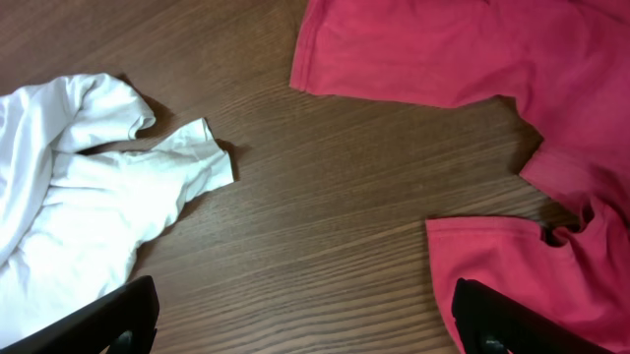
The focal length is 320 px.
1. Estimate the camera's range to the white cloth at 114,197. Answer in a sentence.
The depth is 32.1 cm.
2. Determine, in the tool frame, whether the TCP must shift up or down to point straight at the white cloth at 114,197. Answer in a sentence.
Go down.
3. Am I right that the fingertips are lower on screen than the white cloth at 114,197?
Yes.
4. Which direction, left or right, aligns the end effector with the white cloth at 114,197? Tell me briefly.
Left, I think.
